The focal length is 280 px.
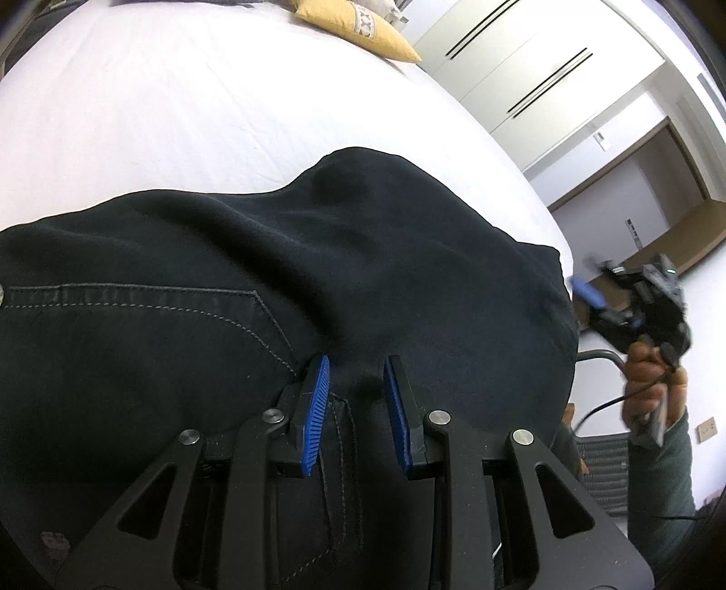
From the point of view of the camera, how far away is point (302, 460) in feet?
0.22

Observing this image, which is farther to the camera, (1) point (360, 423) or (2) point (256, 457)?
(1) point (360, 423)

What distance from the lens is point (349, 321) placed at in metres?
0.14

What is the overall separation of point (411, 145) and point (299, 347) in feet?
1.14

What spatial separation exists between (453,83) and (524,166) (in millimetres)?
1029

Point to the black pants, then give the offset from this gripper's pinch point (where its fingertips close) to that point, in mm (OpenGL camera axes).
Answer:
(317, 272), offset (-20, 45, -7)

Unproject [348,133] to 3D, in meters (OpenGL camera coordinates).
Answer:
(-0.009, 0.172, -0.263)

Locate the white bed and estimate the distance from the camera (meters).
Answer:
(190,136), 0.143 meters

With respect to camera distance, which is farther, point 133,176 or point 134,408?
point 133,176

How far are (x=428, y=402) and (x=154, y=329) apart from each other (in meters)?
0.11

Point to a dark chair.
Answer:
(603, 467)

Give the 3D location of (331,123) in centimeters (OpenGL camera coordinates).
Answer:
(-2.7, 18.1, -25.5)

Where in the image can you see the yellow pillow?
(363, 27)

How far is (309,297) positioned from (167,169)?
4.61 inches

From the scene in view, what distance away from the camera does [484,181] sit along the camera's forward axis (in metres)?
0.51

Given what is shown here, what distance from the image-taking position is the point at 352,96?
337 mm

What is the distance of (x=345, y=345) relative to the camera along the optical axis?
135mm

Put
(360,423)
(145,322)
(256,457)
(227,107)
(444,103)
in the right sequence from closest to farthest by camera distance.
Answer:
(256,457), (145,322), (360,423), (227,107), (444,103)

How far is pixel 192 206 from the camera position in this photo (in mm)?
114

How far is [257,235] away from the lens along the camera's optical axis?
0.13 metres

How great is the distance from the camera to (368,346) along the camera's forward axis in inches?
5.49
